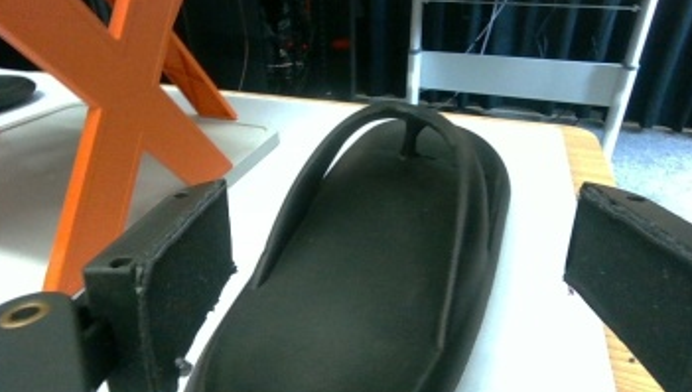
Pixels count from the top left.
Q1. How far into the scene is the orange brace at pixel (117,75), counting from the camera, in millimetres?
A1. 198

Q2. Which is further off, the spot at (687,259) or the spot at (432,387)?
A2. spot at (432,387)

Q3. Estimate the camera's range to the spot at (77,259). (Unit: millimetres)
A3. 195

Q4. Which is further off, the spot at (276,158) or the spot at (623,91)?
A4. spot at (623,91)

